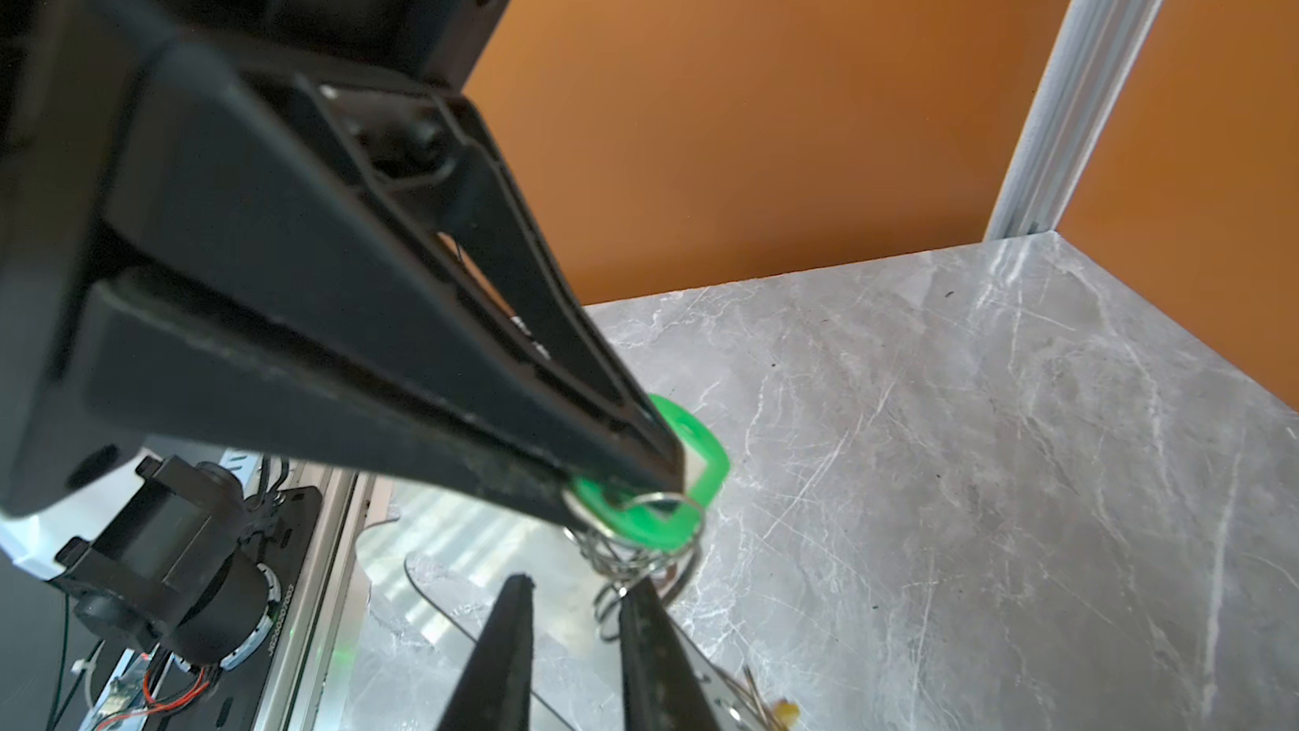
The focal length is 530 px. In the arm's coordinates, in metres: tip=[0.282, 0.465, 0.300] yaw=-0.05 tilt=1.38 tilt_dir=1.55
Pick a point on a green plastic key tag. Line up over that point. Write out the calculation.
Green plastic key tag: pixel (644, 524)
Spot straight below the gripper: (569, 597)
Gap right in the image ≈ 0.013 m
Gap up in the image ≈ -0.003 m
Image right, in the arm's axes = (cos(yaw), sin(yaw)) = (cos(-0.05), sin(-0.05)) = (0.999, -0.050)
Image up, in the arm's axes = (-sin(yaw), cos(yaw)) = (0.050, 0.999)
Move = gap right * image right + gap up * image up = 0.013 * (0.999, -0.050) + (-0.003) * (0.050, 0.999) = (0.013, -0.004) m
New position = tip + move = (0.282, 0.465) + (0.013, -0.004) = (0.295, 0.461) m
Length of the move = sqrt(0.013^2 + (-0.004)^2) = 0.014 m
Lined up before the move (within 0.02 m)? 0.014 < 0.02, so yes
